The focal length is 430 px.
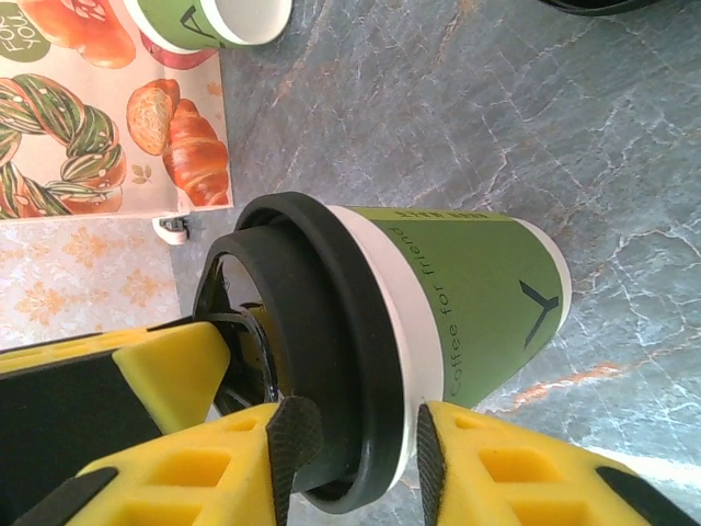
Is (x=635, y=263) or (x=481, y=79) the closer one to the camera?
(x=635, y=263)

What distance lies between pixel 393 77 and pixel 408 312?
0.171 metres

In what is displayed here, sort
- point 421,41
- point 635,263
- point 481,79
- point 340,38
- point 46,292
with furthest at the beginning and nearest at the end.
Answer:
point 46,292 → point 340,38 → point 421,41 → point 481,79 → point 635,263

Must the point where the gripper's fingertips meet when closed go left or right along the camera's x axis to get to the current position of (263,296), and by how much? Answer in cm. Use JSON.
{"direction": "left", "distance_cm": 2.1}

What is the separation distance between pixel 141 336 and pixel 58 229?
1.969 ft

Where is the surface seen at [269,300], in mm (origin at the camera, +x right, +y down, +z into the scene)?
(-19, 9, 95)

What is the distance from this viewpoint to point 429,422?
0.080 metres

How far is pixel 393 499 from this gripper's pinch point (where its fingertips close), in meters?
0.225

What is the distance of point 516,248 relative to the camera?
141mm

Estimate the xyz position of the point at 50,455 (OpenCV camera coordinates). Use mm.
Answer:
(-68, 44, 94)

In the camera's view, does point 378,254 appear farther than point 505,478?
Yes

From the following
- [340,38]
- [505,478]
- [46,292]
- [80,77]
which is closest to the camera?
[505,478]

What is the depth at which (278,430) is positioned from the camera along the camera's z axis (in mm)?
77

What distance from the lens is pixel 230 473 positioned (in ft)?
0.203

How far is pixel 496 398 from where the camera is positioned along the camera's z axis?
206 millimetres

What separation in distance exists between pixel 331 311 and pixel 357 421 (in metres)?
0.025

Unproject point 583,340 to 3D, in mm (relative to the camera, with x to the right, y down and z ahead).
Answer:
(91, 32, 169)

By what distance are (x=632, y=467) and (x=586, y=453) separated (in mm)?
126

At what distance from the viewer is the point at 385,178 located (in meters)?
0.245

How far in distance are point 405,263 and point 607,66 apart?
11.1cm

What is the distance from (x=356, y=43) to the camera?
9.78 inches

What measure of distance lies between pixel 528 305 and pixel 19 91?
0.363 meters

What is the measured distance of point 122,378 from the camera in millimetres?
104

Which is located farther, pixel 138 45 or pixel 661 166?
pixel 138 45

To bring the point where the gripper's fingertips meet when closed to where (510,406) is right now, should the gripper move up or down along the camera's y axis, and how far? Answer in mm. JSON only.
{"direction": "down", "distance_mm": 34}

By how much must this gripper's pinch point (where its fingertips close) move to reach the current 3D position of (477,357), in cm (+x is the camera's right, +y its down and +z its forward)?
(3.2, -0.9, 2.0)

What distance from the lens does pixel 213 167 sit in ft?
1.298
